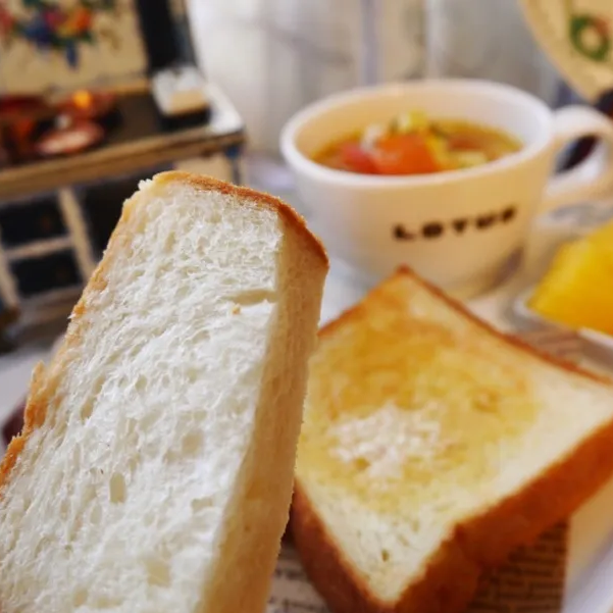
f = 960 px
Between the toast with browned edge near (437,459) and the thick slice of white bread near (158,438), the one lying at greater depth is the toast with browned edge.
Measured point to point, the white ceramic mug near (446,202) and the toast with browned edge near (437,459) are 10.4 cm apart.
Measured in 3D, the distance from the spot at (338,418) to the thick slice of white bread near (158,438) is 10.3 cm.
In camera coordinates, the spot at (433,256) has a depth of 36.4 cm.
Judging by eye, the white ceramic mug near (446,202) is 34.5 cm from the camera.
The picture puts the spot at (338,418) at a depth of 30.2 cm.
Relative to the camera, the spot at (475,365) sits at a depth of 31.7 cm.
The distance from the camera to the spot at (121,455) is 21.5 cm.
